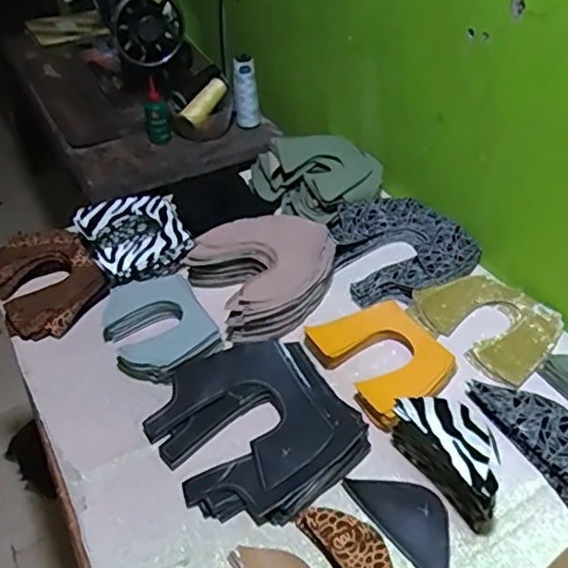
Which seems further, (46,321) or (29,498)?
(29,498)

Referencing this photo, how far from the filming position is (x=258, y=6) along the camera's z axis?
115.5 cm

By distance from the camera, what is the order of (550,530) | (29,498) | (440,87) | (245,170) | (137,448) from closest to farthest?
1. (550,530)
2. (137,448)
3. (440,87)
4. (245,170)
5. (29,498)

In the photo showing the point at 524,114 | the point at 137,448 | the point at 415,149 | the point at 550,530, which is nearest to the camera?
the point at 550,530

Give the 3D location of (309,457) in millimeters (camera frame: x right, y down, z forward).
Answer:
(26, 172, 597)

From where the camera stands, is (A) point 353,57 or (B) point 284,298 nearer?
(B) point 284,298

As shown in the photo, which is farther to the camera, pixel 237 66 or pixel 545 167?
pixel 237 66

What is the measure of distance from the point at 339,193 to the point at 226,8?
1.808ft

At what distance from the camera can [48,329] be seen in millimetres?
764

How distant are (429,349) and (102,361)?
39.4 centimetres

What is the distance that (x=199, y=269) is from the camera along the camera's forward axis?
80.8 centimetres

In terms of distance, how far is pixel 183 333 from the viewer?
28.46 inches

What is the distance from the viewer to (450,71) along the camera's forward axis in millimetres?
762

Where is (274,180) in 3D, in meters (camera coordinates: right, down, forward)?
(-0.014, -0.158, 0.923)

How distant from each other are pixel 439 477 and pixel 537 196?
365 mm

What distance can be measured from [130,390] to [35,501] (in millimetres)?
845

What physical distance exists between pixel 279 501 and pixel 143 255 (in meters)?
0.39

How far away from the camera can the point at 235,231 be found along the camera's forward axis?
2.719 feet

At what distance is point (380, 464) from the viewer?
0.62 metres

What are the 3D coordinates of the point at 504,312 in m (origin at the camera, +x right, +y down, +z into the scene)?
(0.276, 0.036, 0.758)

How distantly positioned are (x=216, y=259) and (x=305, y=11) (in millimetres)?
516

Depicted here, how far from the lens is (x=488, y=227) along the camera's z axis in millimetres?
816

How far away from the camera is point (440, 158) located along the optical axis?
0.84m
